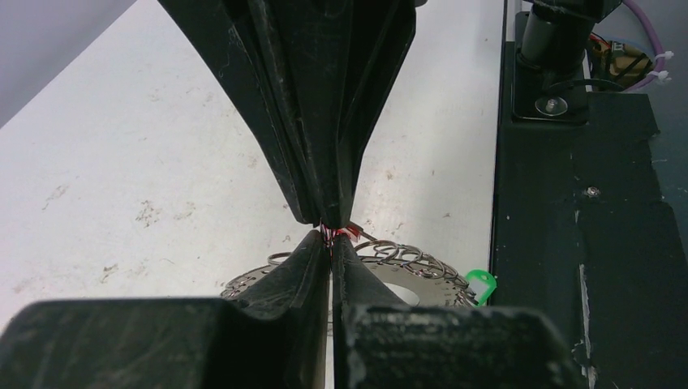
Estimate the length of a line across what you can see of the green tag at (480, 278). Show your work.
Real span ~ 2.2 cm
Edge pixels: (476, 269), (489, 296)
Span in the image = sqrt((489 - 476)**2 + (296 - 269)**2) = 30 px
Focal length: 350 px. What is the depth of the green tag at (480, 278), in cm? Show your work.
Depth = focal length * real span / span in the image = 350 * 2.2 / 30 = 25.7 cm
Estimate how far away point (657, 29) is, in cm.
40.4
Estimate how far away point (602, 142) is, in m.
0.330
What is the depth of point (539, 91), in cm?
37.2
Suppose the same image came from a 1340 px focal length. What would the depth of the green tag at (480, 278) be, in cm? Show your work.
Depth = focal length * real span / span in the image = 1340 * 2.2 / 30 = 98.3 cm
